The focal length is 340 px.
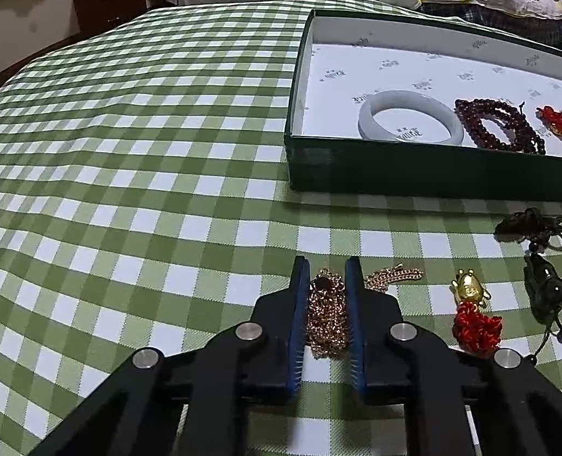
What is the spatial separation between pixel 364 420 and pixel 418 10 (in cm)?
58.9

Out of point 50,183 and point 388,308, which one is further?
point 50,183

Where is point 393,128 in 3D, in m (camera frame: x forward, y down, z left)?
(0.197, -0.063, -0.071)

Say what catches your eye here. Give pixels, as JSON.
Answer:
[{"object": "gold chain", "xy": [326, 313]}]

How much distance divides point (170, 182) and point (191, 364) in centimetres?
12.5

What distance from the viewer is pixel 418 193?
0.16m

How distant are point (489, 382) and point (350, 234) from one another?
10.0 centimetres

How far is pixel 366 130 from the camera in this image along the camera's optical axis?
0.19 metres

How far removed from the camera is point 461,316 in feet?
0.38

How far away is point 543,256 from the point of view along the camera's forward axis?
13.3 centimetres

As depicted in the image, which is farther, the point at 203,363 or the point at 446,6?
the point at 446,6

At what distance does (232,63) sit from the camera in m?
0.27

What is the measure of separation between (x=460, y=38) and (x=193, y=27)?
30.5 centimetres

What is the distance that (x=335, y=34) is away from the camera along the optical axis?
0.28 meters

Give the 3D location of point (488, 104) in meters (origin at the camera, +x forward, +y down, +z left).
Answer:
(0.199, -0.088, -0.151)

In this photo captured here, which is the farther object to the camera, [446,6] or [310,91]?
[446,6]

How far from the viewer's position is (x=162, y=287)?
13.9 centimetres

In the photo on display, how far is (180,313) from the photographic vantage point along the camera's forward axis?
132mm
